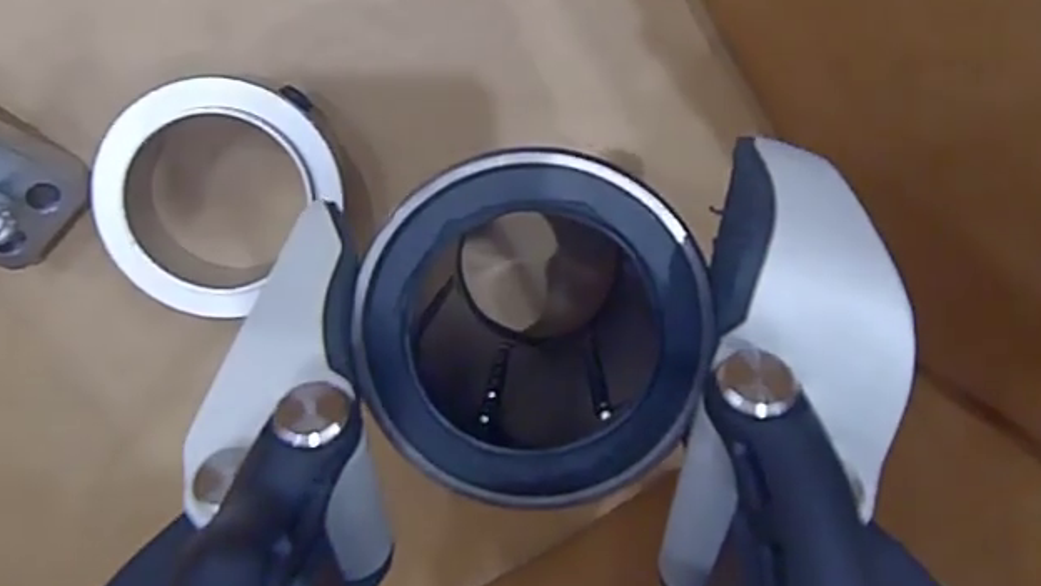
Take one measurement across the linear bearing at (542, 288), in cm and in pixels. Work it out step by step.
Real span: about 4.9 cm
Edge pixels: (477, 498), (584, 155)
Span in the image = sqrt((584 - 477)^2 + (498 - 155)^2) = 359 px
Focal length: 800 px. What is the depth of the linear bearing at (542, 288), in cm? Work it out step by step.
Depth = focal length * real span / span in the image = 800 * 4.9 / 359 = 10.9 cm
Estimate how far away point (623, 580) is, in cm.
19.2
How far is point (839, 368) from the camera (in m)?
0.085
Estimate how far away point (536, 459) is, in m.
0.108
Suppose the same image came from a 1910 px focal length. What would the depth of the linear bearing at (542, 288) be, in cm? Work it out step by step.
Depth = focal length * real span / span in the image = 1910 * 4.9 / 359 = 26.1 cm
